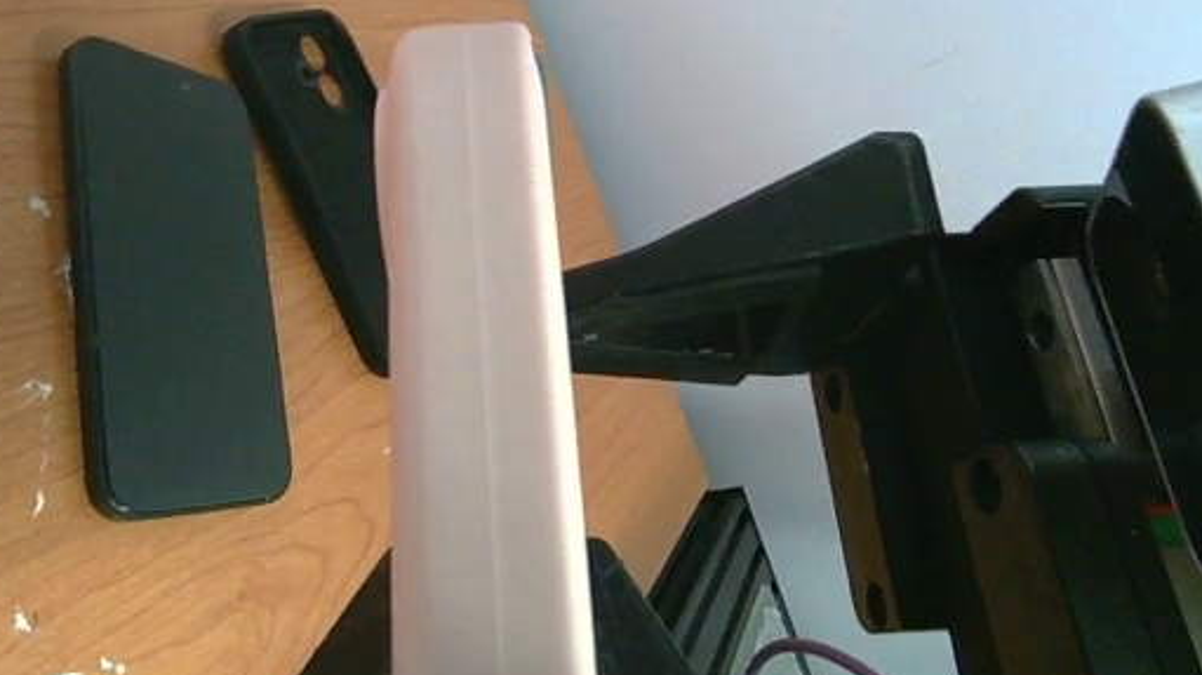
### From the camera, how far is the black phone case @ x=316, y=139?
370 mm

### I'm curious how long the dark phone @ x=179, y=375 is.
146 mm

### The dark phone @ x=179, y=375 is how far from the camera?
274 mm

